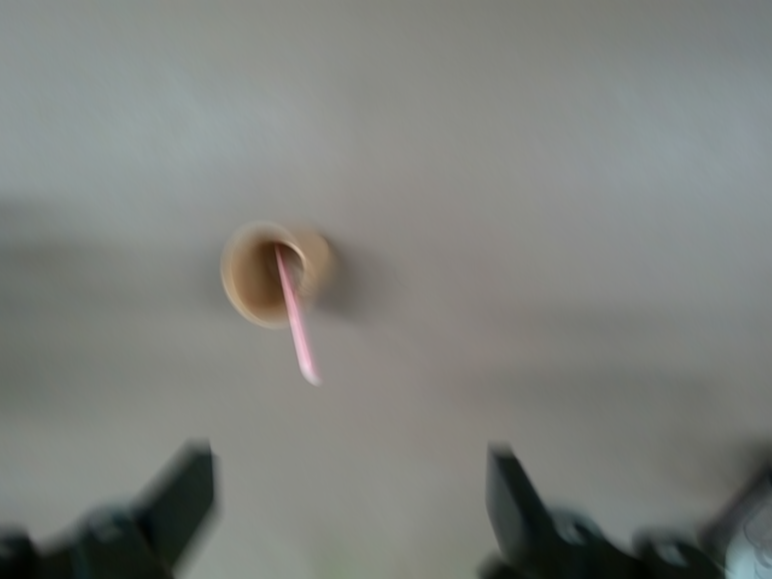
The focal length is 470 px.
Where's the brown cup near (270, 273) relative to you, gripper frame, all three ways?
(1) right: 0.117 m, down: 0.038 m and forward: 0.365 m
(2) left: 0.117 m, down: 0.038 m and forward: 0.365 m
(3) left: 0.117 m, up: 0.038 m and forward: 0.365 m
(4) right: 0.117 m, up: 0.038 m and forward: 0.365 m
(3)
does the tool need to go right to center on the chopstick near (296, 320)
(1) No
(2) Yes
(1)
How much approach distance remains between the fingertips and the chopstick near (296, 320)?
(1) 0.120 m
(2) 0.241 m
(2)
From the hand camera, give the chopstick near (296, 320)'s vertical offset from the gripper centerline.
Up: 0.007 m
